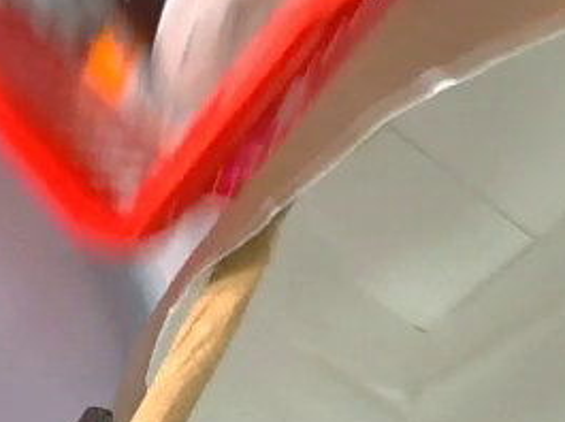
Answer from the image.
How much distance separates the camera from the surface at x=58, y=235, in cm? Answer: 59 cm
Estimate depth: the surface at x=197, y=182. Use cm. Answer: 34 cm
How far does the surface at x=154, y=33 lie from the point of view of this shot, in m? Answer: 0.39 m
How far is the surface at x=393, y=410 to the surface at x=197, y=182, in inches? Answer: 5 in
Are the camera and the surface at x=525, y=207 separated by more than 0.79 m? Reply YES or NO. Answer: NO
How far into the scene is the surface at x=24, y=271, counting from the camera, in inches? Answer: 21 in
